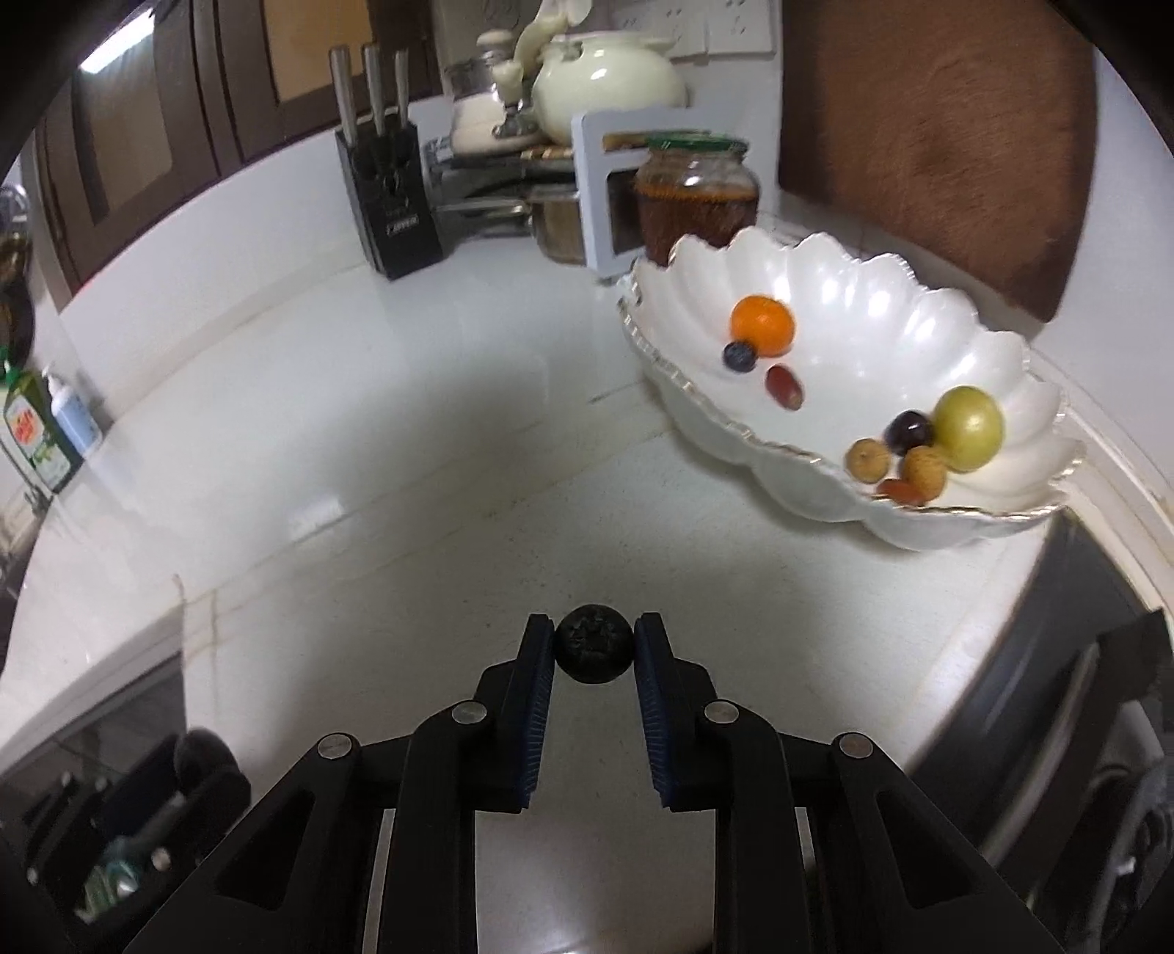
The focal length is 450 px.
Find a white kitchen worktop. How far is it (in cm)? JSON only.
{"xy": [410, 469], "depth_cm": 25.0}
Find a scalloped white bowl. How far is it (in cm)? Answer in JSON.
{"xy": [866, 294], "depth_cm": 27.7}
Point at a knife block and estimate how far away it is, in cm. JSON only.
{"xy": [389, 199], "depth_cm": 41.8}
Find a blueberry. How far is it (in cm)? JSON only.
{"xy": [594, 652], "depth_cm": 11.5}
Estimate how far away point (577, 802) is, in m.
0.134
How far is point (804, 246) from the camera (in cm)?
28.4
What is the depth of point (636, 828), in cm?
12.5
